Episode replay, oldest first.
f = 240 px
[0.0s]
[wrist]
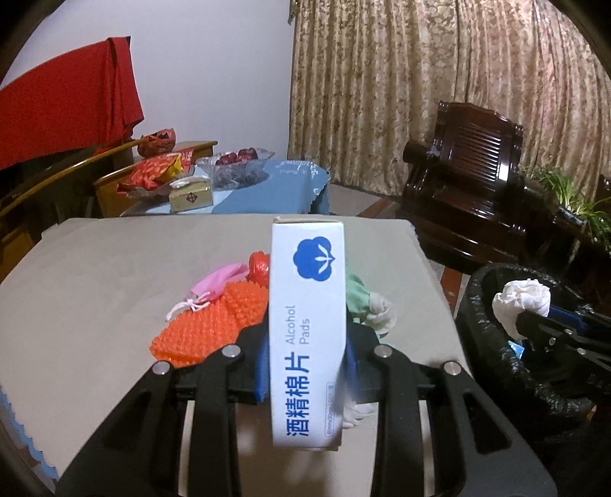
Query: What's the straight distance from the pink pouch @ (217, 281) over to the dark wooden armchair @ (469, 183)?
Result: 5.8 ft
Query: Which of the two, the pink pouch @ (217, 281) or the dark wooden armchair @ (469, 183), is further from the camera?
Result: the dark wooden armchair
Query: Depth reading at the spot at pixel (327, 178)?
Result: 3.3 ft
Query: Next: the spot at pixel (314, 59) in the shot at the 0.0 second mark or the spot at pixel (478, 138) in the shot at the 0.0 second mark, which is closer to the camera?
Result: the spot at pixel (478, 138) in the shot at the 0.0 second mark
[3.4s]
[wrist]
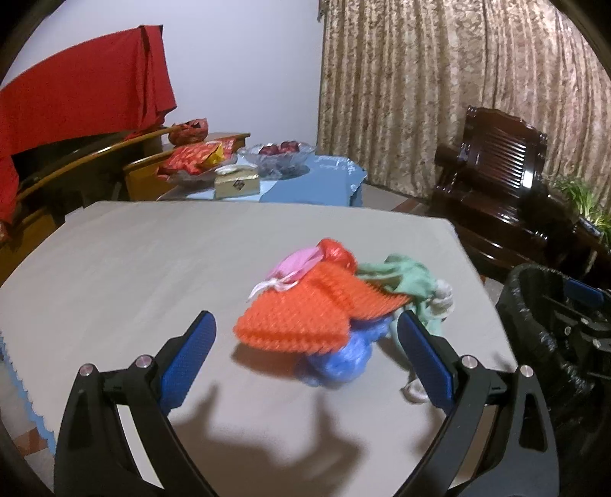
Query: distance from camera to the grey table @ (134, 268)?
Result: 1.1 ft
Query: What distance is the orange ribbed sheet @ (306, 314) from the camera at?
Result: 0.6 ft
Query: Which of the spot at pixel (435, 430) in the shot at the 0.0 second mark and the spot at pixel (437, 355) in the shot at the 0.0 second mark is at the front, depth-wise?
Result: the spot at pixel (435, 430) in the shot at the 0.0 second mark
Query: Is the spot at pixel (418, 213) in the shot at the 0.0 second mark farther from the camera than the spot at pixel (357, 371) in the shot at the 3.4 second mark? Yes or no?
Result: yes
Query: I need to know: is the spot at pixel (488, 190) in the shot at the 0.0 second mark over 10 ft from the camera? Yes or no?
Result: no
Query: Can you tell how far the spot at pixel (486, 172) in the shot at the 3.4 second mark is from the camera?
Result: 4.2 ft
